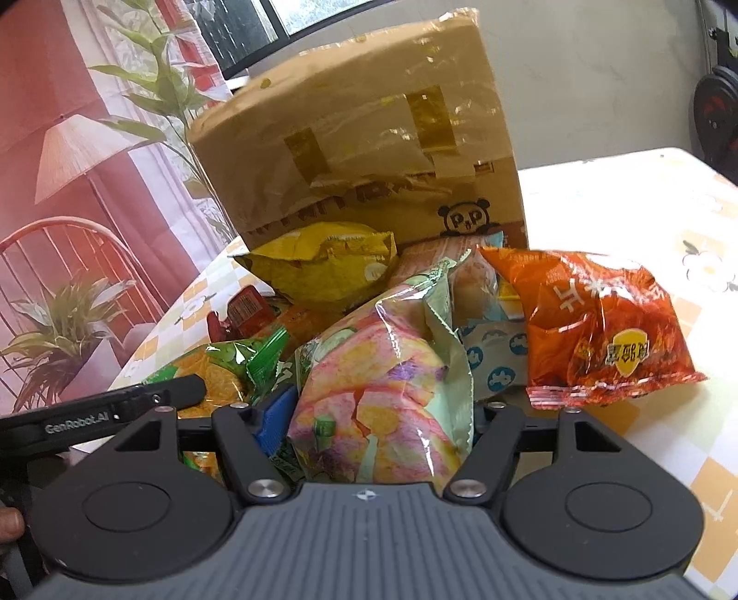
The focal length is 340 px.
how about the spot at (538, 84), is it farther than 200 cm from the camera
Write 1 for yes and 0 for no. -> 0
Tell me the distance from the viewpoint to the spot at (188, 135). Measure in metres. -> roughly 0.299 m
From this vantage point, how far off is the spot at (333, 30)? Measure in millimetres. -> roughly 1109 mm
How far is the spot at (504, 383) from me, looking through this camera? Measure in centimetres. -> roughly 19.5 cm
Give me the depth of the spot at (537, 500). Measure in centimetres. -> roughly 5.0 cm
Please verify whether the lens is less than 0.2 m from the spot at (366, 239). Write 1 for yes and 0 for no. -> 0
